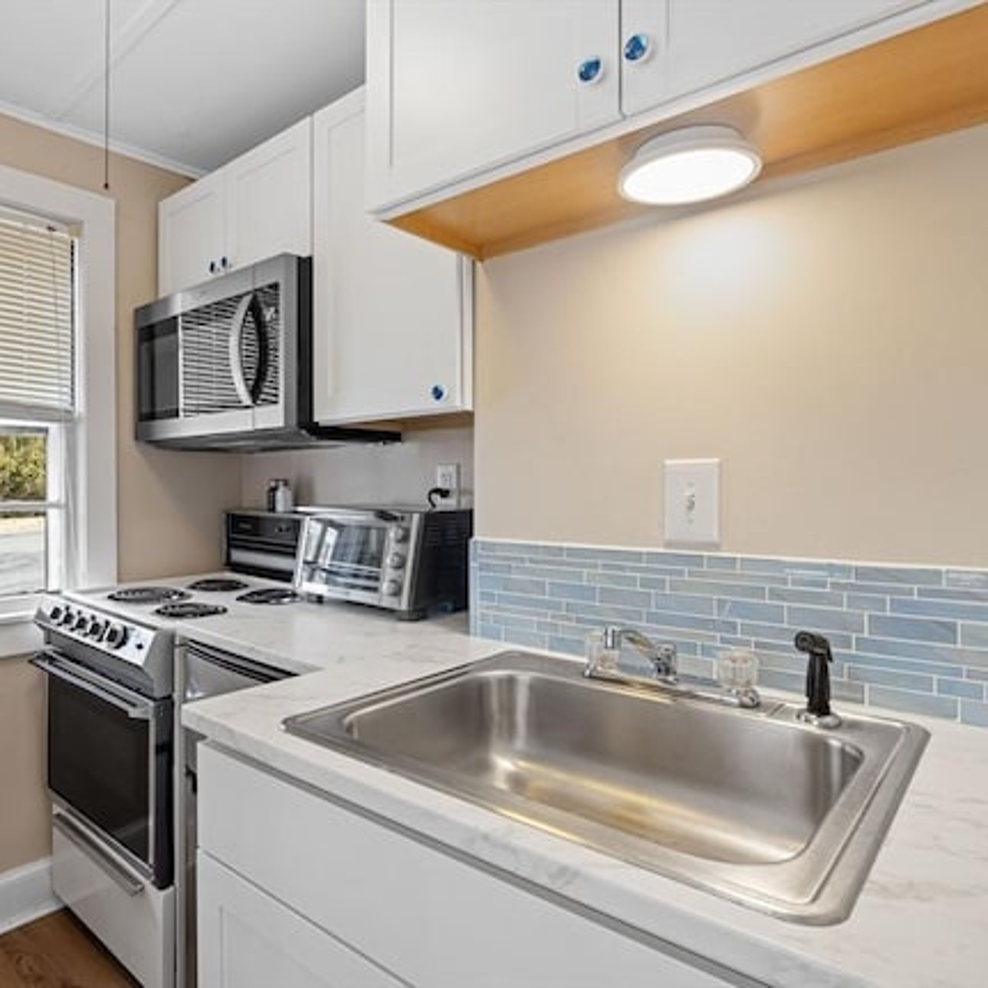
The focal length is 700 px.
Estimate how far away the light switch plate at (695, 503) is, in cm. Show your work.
Edges: (691, 459), (691, 548)
Physical size ≈ 15.5 cm
Apparent size = 548 − 459 = 89 px
Distance = focal length × physical size ÷ apparent size = 700 × 15.5 ÷ 89 = 121.9 cm
